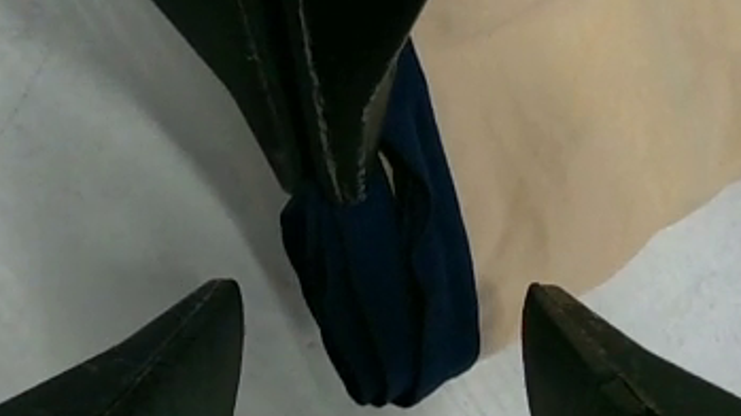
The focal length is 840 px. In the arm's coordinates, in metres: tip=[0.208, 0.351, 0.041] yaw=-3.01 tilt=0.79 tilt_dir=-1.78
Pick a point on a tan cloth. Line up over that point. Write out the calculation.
Tan cloth: at (625, 62)
Going straight down, the gripper lands at: (365, 286)
Offset right in the image ~ 0.064 m
Offset up in the image ~ 0.041 m
Image right, in the arm's axes = (cos(yaw), sin(yaw)) = (cos(-3.01), sin(-3.01)) = (-0.991, -0.131)
Image up, in the arm's axes = (-sin(yaw), cos(yaw)) = (0.131, -0.991)
Move = offset right * image right + offset up * image up = 0.064 * (-0.991, -0.131) + 0.041 * (0.131, -0.991) = (-0.058, -0.049) m
Goal = tip + move = (0.208, 0.351) + (-0.058, -0.049) = (0.150, 0.302) m
Distance to move = sqrt((-0.058)**2 + (-0.049)**2) = 0.076 m
Lined up already (within 0.02 m)? 0.076 >= 0.02, so no
